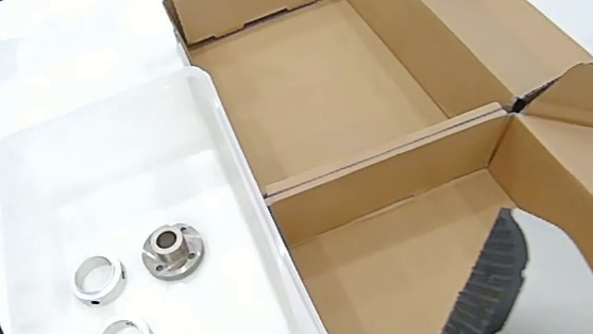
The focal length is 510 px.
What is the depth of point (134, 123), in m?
0.483
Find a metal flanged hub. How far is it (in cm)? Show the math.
Pixel: (168, 249)
Edges: (151, 235), (195, 268)
Apparent size = √((195 - 151)² + (268 - 235)²) = 55 px
Actual size ≈ 4.9 cm
Distance = focal length · actual size / apparent size = 510 · 4.9 / 55 = 45.4 cm
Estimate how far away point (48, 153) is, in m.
0.476
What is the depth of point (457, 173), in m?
0.447
